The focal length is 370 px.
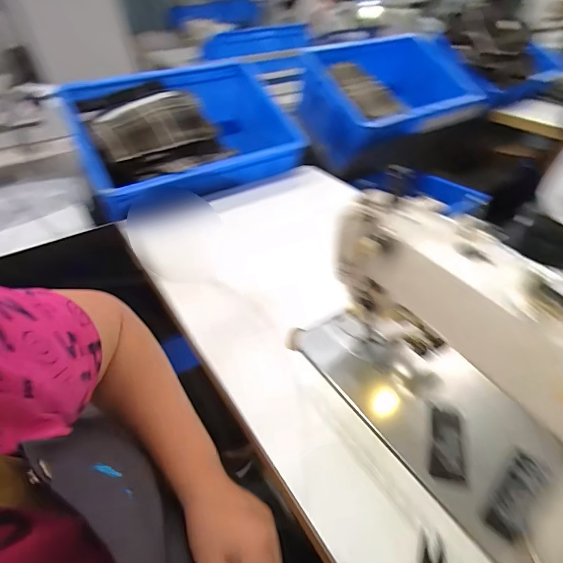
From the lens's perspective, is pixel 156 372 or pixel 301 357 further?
pixel 301 357

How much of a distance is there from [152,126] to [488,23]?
1.376 metres

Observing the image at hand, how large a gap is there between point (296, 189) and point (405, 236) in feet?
2.063

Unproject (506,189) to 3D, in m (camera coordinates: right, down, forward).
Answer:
(1.218, -0.499, 2.006)

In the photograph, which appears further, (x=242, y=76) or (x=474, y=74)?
(x=474, y=74)

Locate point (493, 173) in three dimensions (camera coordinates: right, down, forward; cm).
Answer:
(113.4, -57.6, 198.4)

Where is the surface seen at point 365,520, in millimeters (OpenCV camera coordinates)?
(86, 245, 380)

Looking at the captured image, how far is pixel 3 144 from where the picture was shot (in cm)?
104.8

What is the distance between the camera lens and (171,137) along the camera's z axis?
2.915ft

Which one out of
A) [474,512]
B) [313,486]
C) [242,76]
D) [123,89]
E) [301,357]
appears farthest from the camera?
[242,76]

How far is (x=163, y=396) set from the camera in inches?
16.37

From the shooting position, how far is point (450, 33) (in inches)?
54.25

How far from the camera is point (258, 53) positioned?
1818mm

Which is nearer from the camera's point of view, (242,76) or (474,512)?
(474,512)

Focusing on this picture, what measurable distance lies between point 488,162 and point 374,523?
2.057 meters

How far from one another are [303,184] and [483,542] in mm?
803

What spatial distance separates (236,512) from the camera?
0.354m

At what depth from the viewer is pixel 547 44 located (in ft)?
6.562

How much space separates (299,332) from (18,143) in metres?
1.032

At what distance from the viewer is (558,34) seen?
6.693 ft

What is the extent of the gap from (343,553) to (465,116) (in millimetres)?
1393

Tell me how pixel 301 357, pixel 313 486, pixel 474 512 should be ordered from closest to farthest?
pixel 474 512, pixel 313 486, pixel 301 357

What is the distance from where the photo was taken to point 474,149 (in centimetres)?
190.7
